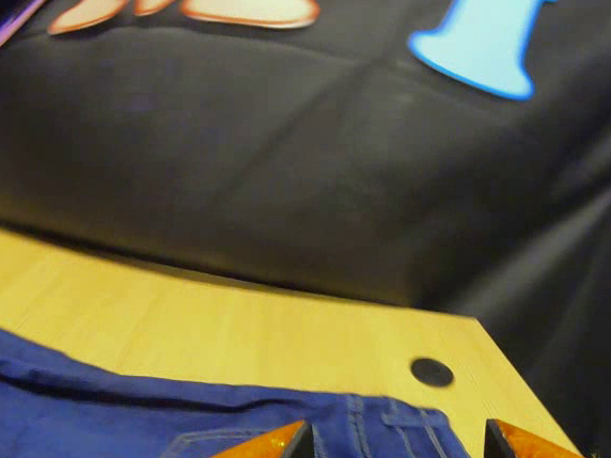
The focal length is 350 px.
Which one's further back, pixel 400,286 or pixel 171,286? pixel 400,286
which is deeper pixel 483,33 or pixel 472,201 pixel 472,201
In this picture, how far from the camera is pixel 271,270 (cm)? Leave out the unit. 41.9
